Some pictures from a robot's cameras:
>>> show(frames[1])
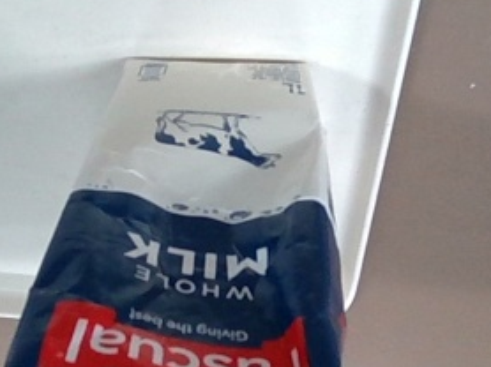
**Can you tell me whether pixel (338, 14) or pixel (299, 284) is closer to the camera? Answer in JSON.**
{"estimate": "pixel (299, 284)"}

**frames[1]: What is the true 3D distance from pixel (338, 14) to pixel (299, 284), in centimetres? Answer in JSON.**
{"estimate_cm": 16.3}

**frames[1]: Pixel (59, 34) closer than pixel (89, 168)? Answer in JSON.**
{"estimate": false}

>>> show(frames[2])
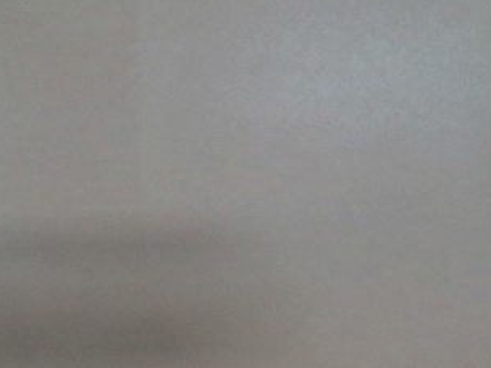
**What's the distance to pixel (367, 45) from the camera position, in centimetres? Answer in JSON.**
{"estimate_cm": 57.9}

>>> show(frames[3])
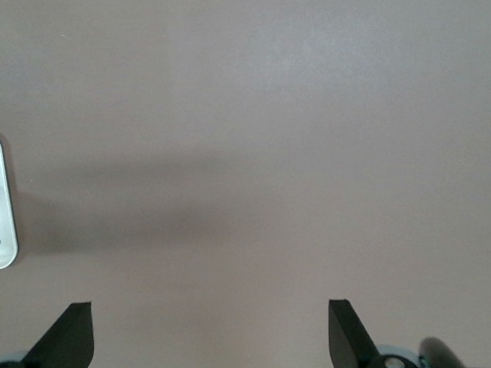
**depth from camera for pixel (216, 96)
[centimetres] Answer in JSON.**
{"estimate_cm": 57.8}

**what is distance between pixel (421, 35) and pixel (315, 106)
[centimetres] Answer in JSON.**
{"estimate_cm": 18.0}

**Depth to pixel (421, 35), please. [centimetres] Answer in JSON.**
{"estimate_cm": 56.1}

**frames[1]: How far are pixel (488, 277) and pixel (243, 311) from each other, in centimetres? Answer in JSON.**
{"estimate_cm": 24.4}

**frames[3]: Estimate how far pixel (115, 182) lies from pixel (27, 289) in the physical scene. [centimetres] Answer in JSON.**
{"estimate_cm": 23.2}

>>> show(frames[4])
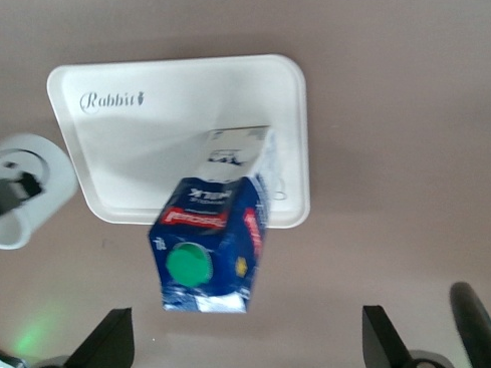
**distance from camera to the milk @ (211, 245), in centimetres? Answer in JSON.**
{"estimate_cm": 28.3}

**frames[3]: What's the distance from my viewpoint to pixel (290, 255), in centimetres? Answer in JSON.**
{"estimate_cm": 63.0}

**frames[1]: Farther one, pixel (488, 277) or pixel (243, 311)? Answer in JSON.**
{"estimate": "pixel (488, 277)"}

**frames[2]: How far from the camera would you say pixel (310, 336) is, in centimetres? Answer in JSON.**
{"estimate_cm": 59.7}

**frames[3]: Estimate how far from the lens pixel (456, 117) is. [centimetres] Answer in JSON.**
{"estimate_cm": 58.6}

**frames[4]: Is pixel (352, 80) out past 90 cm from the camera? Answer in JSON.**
{"estimate": false}

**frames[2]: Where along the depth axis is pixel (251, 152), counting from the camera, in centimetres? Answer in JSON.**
{"estimate_cm": 58.7}

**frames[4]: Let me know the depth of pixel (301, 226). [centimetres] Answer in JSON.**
{"estimate_cm": 51.5}

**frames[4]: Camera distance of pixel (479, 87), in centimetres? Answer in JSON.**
{"estimate_cm": 37.7}

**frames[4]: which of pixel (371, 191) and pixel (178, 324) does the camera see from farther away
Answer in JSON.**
{"estimate": "pixel (178, 324)"}

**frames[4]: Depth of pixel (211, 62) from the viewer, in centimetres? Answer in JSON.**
{"estimate_cm": 42.1}

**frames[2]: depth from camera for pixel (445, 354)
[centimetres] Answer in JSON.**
{"estimate_cm": 59.6}

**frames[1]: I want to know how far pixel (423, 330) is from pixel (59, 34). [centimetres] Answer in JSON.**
{"estimate_cm": 22.9}

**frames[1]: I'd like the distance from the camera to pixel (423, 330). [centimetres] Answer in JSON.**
{"estimate_cm": 35.3}

